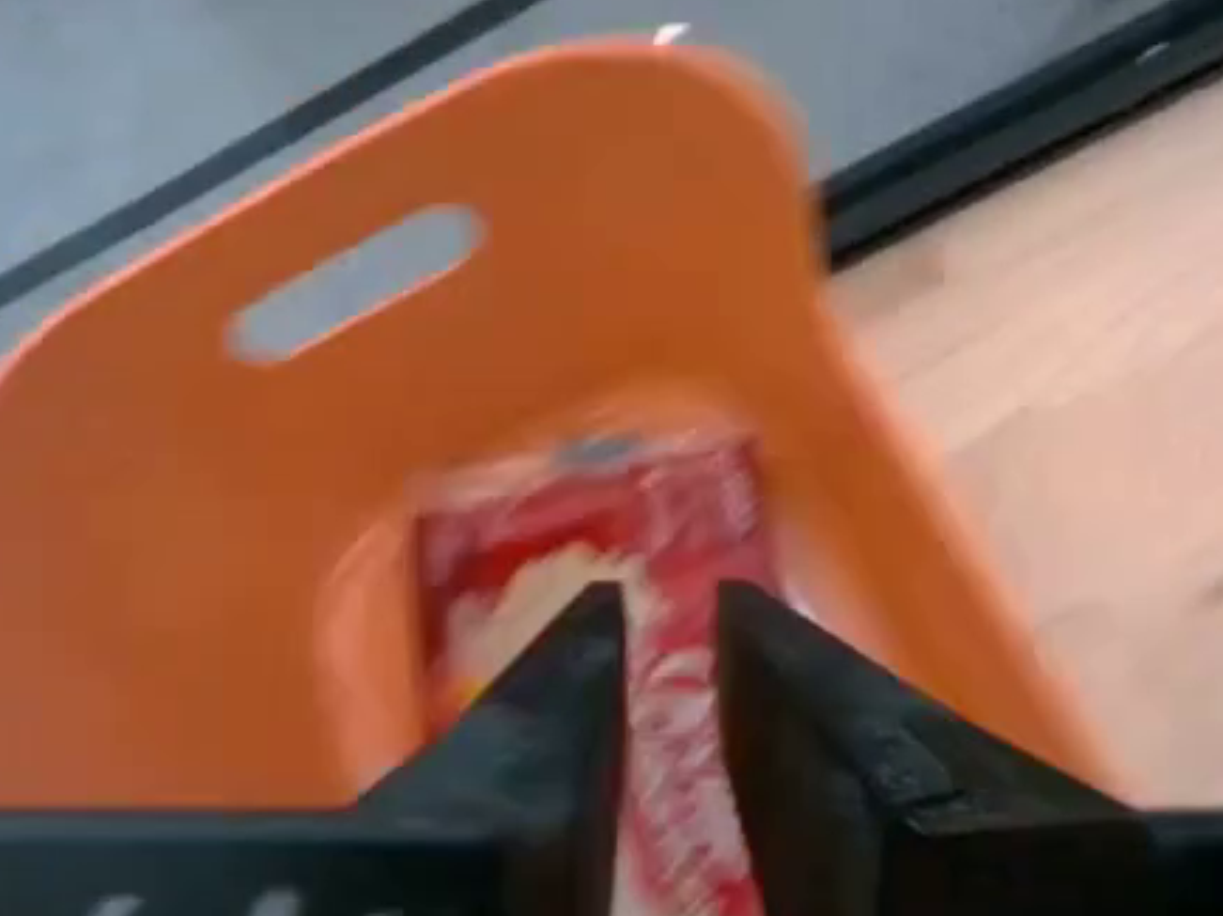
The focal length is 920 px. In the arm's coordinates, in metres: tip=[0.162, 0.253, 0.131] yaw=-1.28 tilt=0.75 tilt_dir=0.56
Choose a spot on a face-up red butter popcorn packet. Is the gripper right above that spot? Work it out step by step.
Face-up red butter popcorn packet: at (629, 514)
Spot straight below the gripper: (763, 735)
Offset right in the picture ≈ -0.029 m
Offset up in the picture ≈ 0.056 m
Picture right, in the arm's axes = (cos(yaw), sin(yaw)) = (cos(-1.28), sin(-1.28)) = (0.287, -0.958)
Picture up, in the arm's axes = (-sin(yaw), cos(yaw)) = (0.958, 0.287)
Move = offset right * picture right + offset up * picture up = -0.029 * (0.287, -0.958) + 0.056 * (0.958, 0.287) = (0.045, 0.044) m
New position = tip + move = (0.162, 0.253) + (0.045, 0.044) = (0.207, 0.297) m
Distance to move = sqrt(0.045^2 + 0.044^2) = 0.063 m
Lined up (within 0.02 m)? 0.063 >= 0.02, so no
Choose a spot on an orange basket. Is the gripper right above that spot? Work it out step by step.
Orange basket: at (162, 579)
Spot straight below the gripper: (763, 735)
Offset right in the picture ≈ -0.127 m
Offset up in the picture ≈ 0.031 m
Picture right, in the arm's axes = (cos(yaw), sin(yaw)) = (cos(-1.28), sin(-1.28)) = (0.287, -0.958)
Picture up, in the arm's axes = (-sin(yaw), cos(yaw)) = (0.958, 0.287)
Move = offset right * picture right + offset up * picture up = -0.127 * (0.287, -0.958) + 0.031 * (0.958, 0.287) = (-0.007, 0.131) m
New position = tip + move = (0.162, 0.253) + (-0.007, 0.131) = (0.155, 0.384) m
Distance to move = sqrt((-0.007)^2 + 0.131^2) = 0.131 m
Lined up (within 0.02 m)? 0.131 >= 0.02, so no
